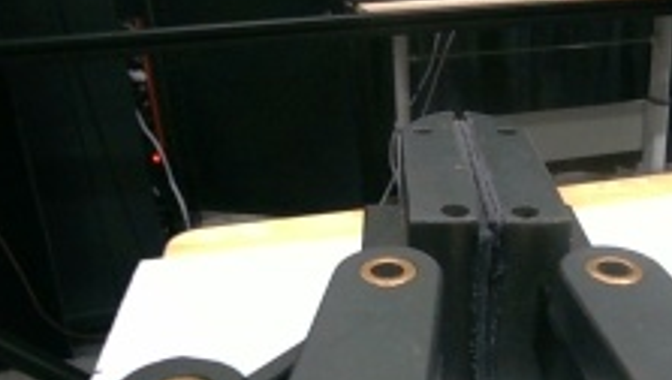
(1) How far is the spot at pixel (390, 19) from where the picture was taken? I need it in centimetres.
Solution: The depth is 117.0 centimetres.
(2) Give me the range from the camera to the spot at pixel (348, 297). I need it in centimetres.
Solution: Roughly 7.4 centimetres from the viewpoint.
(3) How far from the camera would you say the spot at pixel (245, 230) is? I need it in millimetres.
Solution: About 552 millimetres from the camera.
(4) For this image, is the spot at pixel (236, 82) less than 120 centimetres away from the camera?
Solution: no
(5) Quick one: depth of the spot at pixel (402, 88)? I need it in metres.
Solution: I'd say 1.782 metres.
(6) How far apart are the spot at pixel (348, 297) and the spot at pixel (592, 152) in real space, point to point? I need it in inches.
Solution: It's about 81.7 inches.
